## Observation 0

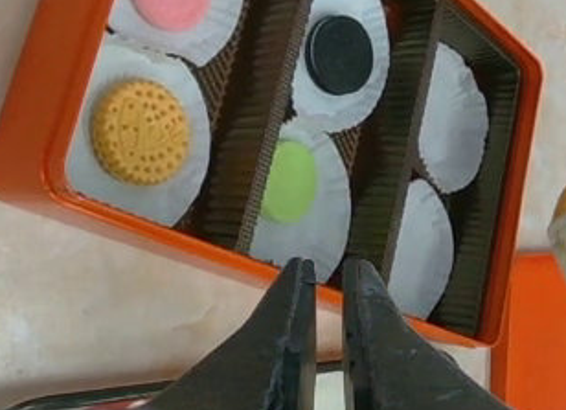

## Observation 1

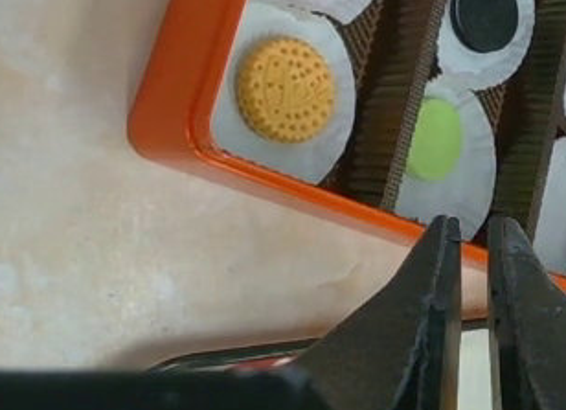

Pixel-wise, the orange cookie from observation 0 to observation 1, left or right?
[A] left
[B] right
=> B
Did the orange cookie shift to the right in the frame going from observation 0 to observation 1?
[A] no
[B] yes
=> B
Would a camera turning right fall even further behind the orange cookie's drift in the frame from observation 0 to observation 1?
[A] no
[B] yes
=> A
